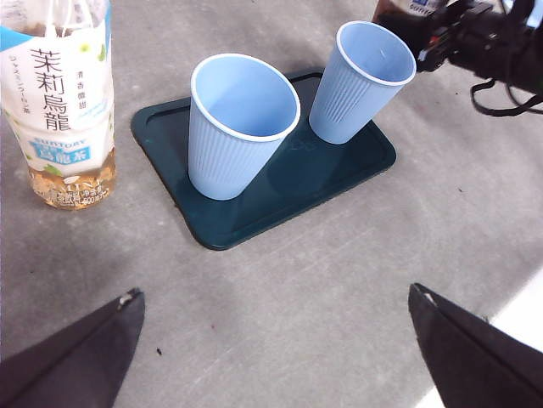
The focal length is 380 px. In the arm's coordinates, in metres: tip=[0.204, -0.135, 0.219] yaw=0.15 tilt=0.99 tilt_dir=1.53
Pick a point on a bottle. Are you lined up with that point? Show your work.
Bottle: at (55, 50)
Going straight down, the gripper lands at: (205, 397)
Error right in the picture ~ -0.105 m
Error up in the picture ~ 0.121 m
Picture right, in the arm's axes = (cos(yaw), sin(yaw)) = (cos(0.15), sin(0.15)) = (0.989, 0.149)
Picture up, in the arm's axes = (-sin(yaw), cos(yaw)) = (-0.149, 0.989)
Move = error right * picture right + error up * picture up = -0.105 * (0.989, 0.149) + 0.121 * (-0.149, 0.989) = (-0.122, 0.104) m
Goal = tip + move = (0.204, -0.135) + (-0.122, 0.104) = (0.082, -0.031) m
Distance to move = sqrt((-0.122)**2 + 0.104**2) = 0.160 m
Lined up (within 0.02 m)? 0.160 >= 0.02, so no
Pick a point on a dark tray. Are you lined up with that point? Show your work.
Dark tray: at (308, 170)
Going straight down, the gripper lands at: (205, 397)
Error right in the picture ~ 0.085 m
Error up in the picture ~ 0.220 m
Picture right, in the arm's axes = (cos(yaw), sin(yaw)) = (cos(0.15), sin(0.15)) = (0.989, 0.149)
Picture up, in the arm's axes = (-sin(yaw), cos(yaw)) = (-0.149, 0.989)
Move = error right * picture right + error up * picture up = 0.085 * (0.989, 0.149) + 0.220 * (-0.149, 0.989) = (0.051, 0.230) m
Goal = tip + move = (0.204, -0.135) + (0.051, 0.230) = (0.255, 0.095) m
Distance to move = sqrt(0.051**2 + 0.230**2) = 0.236 m
Lined up (within 0.02 m)? 0.236 >= 0.02, so no
